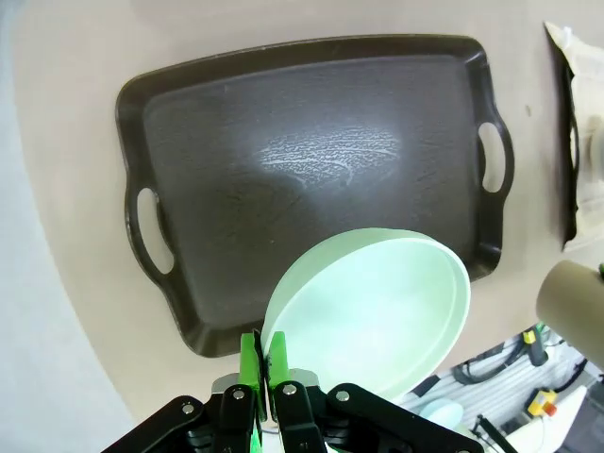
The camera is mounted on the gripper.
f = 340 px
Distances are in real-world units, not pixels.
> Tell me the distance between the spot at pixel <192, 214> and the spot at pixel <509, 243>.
0.411 m
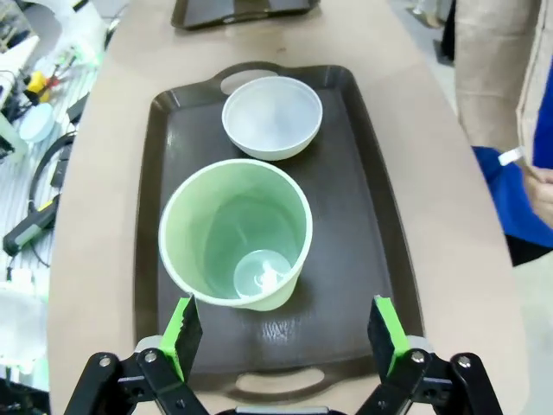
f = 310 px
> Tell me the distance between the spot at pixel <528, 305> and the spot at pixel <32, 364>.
1.694 m
